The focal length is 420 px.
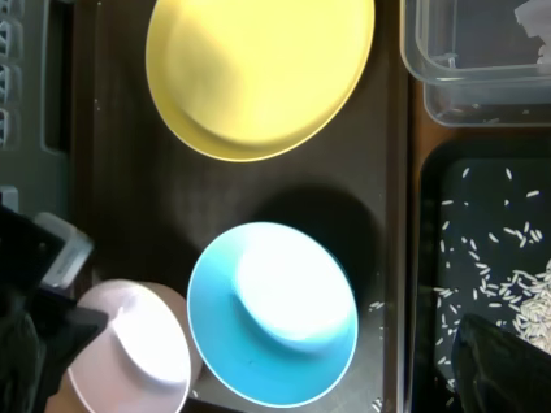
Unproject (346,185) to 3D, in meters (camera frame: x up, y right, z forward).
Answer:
(0.015, 0.049, 0.302)

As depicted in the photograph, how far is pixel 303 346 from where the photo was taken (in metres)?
0.315

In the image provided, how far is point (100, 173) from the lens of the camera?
0.391 m

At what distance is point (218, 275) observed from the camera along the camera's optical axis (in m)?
0.315

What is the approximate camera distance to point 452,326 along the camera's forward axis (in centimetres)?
27.9

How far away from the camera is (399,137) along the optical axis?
0.286 metres

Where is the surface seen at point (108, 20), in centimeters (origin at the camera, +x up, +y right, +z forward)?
(17.8, -15.9, 38.3)

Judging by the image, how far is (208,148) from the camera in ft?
1.072

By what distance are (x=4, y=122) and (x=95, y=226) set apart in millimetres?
122

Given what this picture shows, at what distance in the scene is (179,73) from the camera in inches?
13.74

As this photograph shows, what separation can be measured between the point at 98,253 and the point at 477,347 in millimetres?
372

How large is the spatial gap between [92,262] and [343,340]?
0.816 feet

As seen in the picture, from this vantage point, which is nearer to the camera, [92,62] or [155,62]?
[155,62]

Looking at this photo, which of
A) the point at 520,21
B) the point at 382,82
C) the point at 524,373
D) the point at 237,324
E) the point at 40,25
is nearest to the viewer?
the point at 524,373

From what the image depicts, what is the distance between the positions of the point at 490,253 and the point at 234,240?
163mm

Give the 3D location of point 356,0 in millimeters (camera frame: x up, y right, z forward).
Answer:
(140, 54, 287)

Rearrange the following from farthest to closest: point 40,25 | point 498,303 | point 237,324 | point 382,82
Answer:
point 40,25
point 237,324
point 382,82
point 498,303

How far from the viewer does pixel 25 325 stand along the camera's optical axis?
8.6cm

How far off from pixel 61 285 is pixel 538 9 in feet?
1.110

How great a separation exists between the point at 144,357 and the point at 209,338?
10.7 centimetres

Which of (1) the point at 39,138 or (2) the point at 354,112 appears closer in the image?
(2) the point at 354,112

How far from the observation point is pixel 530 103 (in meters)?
0.255

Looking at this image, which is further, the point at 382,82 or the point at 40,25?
the point at 40,25
